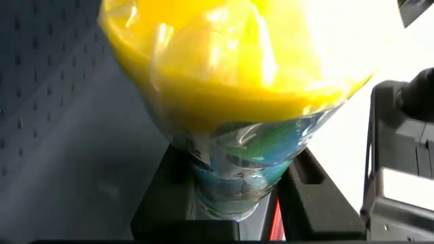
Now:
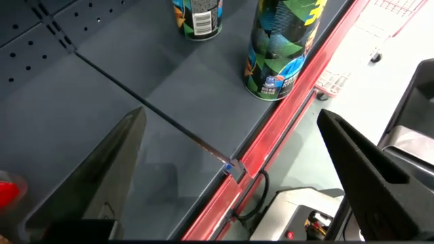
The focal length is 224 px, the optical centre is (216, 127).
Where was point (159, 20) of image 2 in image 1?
[91, 142]
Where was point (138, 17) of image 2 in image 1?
[62, 144]
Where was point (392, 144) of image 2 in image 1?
[383, 194]
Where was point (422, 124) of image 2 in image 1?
[401, 161]
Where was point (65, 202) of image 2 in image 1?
on the gripper
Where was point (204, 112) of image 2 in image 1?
out of view
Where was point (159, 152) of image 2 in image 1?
out of view
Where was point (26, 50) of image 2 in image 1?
out of view
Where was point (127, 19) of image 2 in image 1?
[47, 153]
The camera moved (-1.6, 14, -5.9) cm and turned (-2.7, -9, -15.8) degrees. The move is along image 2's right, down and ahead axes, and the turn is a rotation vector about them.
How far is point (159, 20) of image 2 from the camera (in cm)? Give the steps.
In image 1: (91, 142)
Lens distortion: small
Corrected for the turn = (91, 142) rotated by (2.7, 9, 15.8) degrees = (135, 103)
Shift in y = 103 - 20 = 83 px
Pixels from centre = 103 - 127 = -24 px
Depth = (focal length · move down - pixels from centre · move ahead) / shift = (224 · 14 - (-24) · (-5.9)) / 83 = (3136 - 141.6) / 83 = 2994.4 / 83 = 36.1 cm
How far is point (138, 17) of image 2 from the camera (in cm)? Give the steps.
In image 1: (62, 144)
Lens distortion: small
Corrected for the turn = (62, 144) rotated by (2.7, 9, 15.8) degrees = (111, 98)
Shift in y = 98 - 17 = 81 px
Pixels from centre = 98 - 127 = -29 px
Depth = (focal length · move down - pixels from centre · move ahead) / shift = (224 · 14 - (-29) · (-5.9)) / 81 = (3136 - 171.1) / 81 = 2964.9 / 81 = 36.6 cm
